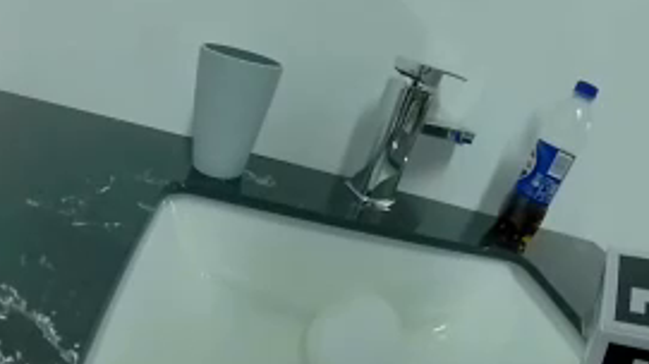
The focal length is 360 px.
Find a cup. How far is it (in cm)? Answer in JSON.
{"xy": [233, 111], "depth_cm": 33.7}
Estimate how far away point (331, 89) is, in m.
0.463
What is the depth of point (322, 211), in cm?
40.9
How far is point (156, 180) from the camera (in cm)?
33.6
